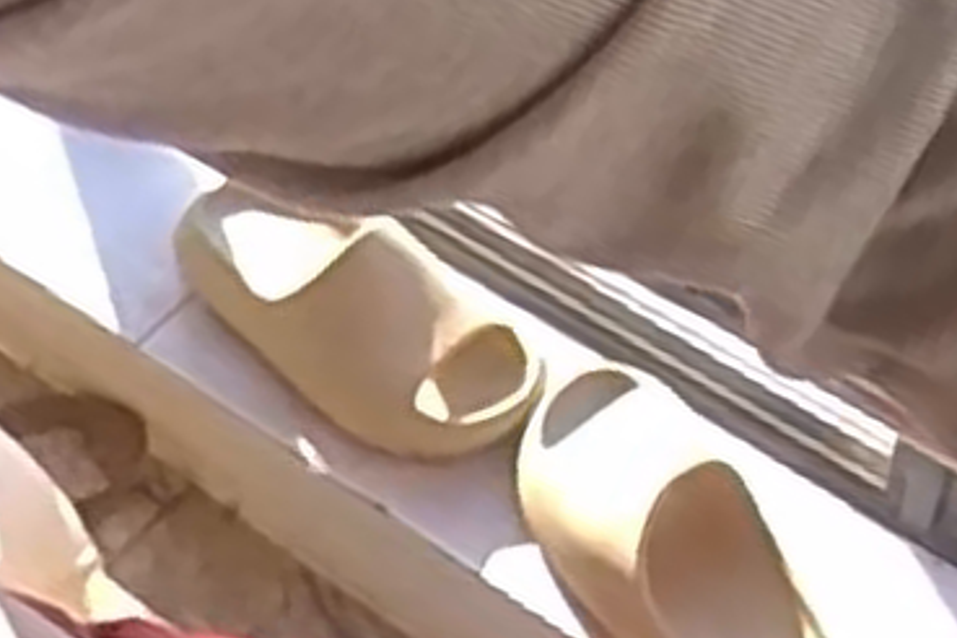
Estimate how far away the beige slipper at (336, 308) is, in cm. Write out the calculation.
Opposite edges: (200, 196), (514, 439)
Real size across the line of sight: about 25.2 cm
Apparent size = sqrt((514 - 200)^2 + (439 - 196)^2) = 397 px
Focal length: about 1790 px
Distance = focal length * real size / apparent size = 1790 * 25.2 / 397 = 113.6 cm
